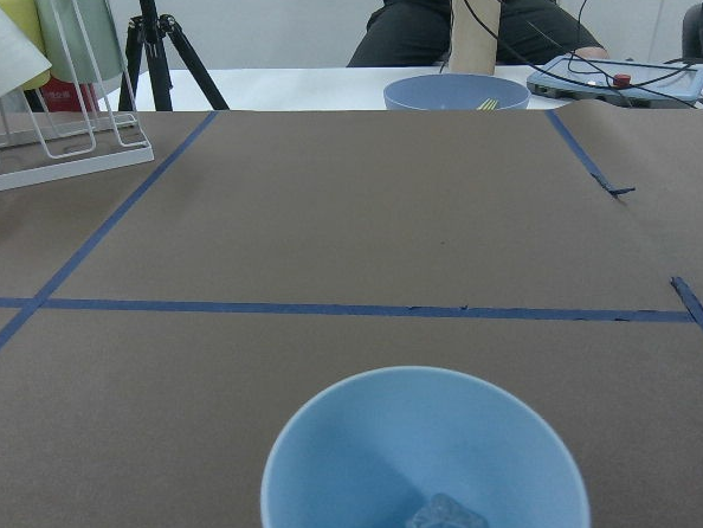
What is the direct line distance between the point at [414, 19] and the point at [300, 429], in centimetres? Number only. 141.1
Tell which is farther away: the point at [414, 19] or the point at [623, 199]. point at [414, 19]
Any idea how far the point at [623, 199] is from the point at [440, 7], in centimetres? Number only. 112.5
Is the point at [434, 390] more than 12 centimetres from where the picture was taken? Yep
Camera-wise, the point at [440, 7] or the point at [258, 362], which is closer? point at [258, 362]
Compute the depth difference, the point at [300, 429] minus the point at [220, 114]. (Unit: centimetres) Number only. -52.7
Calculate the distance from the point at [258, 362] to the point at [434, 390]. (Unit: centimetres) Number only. 15.3
